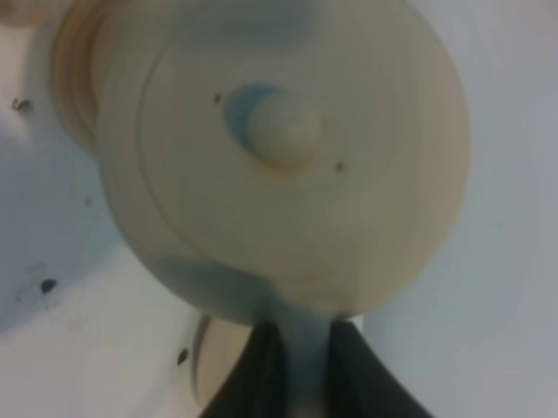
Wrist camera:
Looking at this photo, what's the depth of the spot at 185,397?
Around 0.315 metres.
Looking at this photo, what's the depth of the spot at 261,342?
Around 0.104 metres.
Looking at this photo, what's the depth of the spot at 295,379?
Around 0.106 metres.
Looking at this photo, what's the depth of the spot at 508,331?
Around 0.509 metres.
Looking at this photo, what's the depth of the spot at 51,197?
Around 0.210 metres.
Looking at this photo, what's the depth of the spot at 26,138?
Around 0.196 metres.
